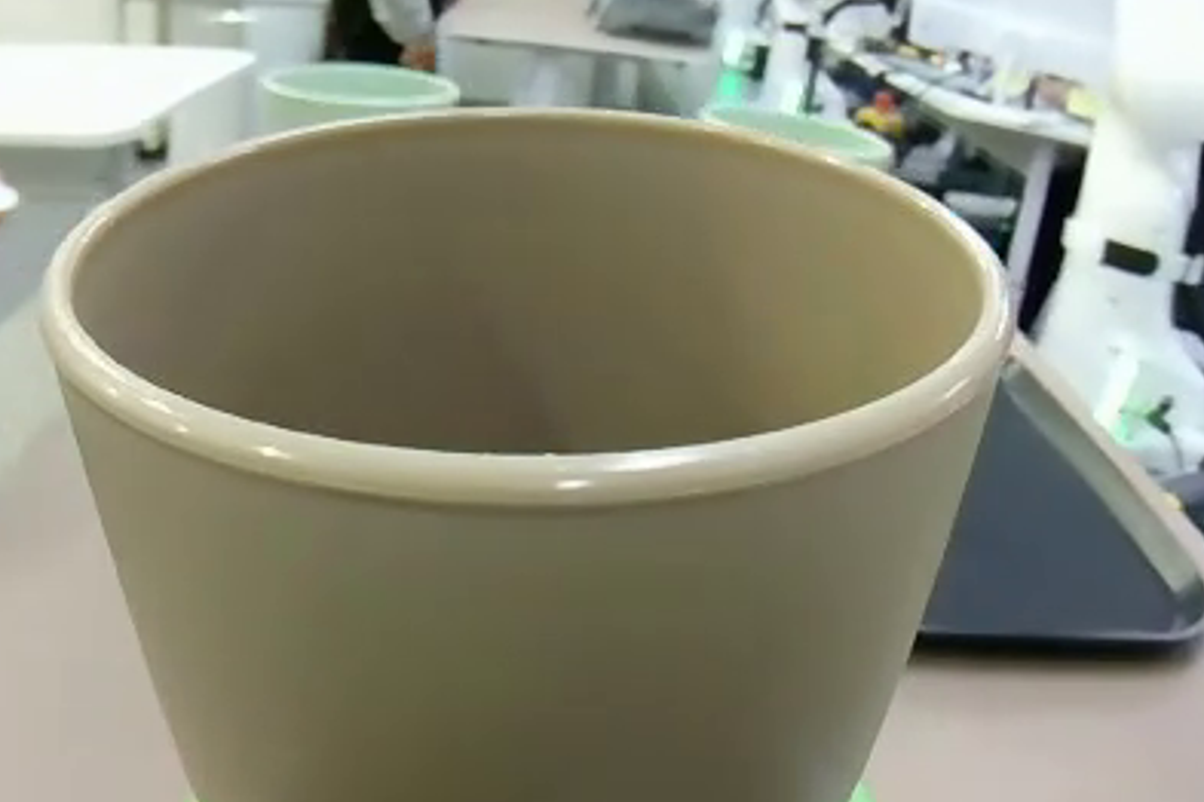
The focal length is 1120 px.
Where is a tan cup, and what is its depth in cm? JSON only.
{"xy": [577, 381], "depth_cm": 12.9}
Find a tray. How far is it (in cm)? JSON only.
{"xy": [1067, 564], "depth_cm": 46.6}
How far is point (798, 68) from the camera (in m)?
2.221
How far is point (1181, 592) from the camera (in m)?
0.444
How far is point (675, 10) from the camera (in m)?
2.343
